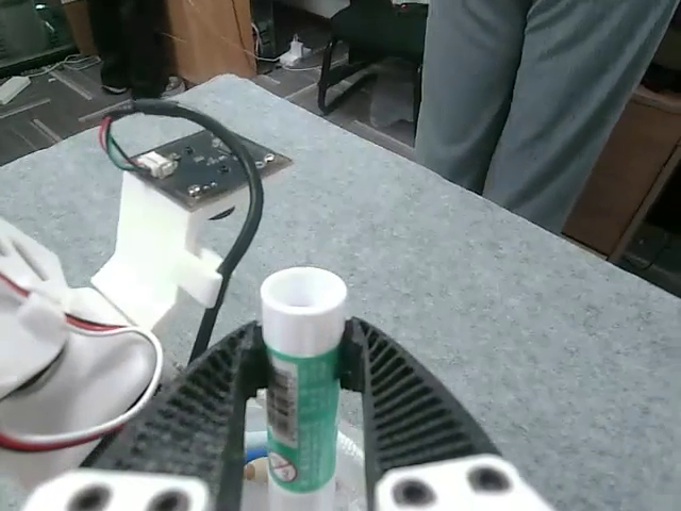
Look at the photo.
(1) How far from the spot at <216, 40> is the spot at <111, 81>?
A) 9 in
B) 2 in
C) 19 in
D) 4 in
Solution: C)
(2) need distance the spot at <674, 81> to the spot at <494, 270>
A) 135 in
B) 32 in
C) 52 in
D) 84 in
Solution: B)
(3) depth of the spot at <674, 81>
A) 57 in
B) 38 in
Solution: B)
(4) How far would I have to move to get from the spot at <28, 193> to the spot at <75, 65> in a straight line?
A) 135 in
B) 73 in
Solution: B)
(5) What's the range from the camera to the spot at <28, 193>?
A) 192 in
B) 43 in
C) 91 in
D) 20 in
Solution: D)
(6) From the viewpoint of this shot, is the spot at <547, 265> under 30 in away?
A) No
B) Yes
Solution: B)
